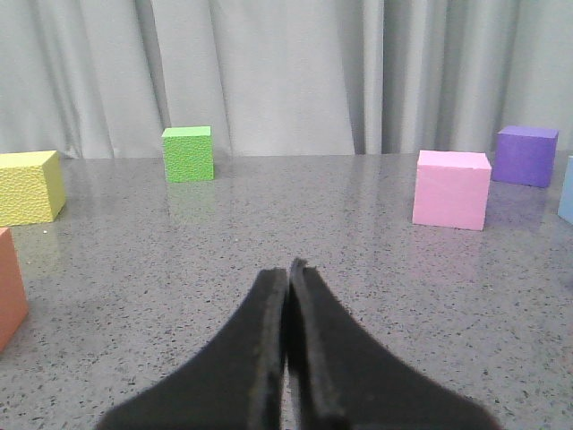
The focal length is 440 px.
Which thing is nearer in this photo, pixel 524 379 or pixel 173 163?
pixel 524 379

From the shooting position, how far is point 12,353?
0.842ft

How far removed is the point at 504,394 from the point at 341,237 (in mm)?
199

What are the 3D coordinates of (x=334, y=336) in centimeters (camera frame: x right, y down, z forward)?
(0.9, 2.6, 8.1)

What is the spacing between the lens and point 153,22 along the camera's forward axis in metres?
0.64

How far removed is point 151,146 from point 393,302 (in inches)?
20.23

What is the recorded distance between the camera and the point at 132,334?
270 millimetres

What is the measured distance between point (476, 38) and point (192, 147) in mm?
450

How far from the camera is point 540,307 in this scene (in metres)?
0.29

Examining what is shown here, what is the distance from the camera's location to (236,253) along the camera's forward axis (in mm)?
372

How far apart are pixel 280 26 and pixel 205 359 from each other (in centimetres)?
64.2

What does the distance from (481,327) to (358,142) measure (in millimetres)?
476

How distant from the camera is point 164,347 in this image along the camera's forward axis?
0.26 m

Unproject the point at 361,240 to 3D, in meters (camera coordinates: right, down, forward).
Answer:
(0.066, 0.041, 0.393)

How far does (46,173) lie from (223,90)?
31.5 centimetres

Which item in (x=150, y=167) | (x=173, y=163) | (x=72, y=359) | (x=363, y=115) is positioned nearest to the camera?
(x=72, y=359)

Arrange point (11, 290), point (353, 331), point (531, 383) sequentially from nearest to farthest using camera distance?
point (353, 331), point (531, 383), point (11, 290)

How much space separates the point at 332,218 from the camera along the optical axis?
44.6 cm

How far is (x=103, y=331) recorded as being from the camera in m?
0.28

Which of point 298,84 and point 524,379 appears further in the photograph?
point 298,84

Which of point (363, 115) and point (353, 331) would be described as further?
point (363, 115)

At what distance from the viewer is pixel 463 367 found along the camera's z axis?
236 millimetres

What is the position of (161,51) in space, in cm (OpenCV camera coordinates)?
(-18.2, -20.7, 63.8)
